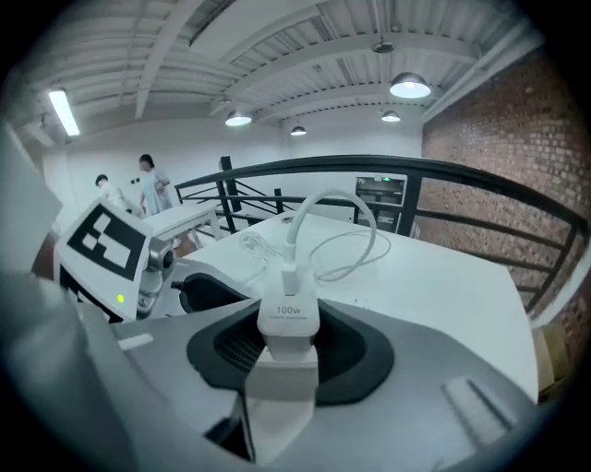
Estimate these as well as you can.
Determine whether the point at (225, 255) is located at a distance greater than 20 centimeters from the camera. Yes.
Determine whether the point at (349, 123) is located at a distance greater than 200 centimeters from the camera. Yes.
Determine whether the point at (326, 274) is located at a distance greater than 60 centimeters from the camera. No.
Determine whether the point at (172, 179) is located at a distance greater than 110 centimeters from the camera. Yes.
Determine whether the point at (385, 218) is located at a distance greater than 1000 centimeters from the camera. No.
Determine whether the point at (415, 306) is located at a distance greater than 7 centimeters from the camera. Yes.
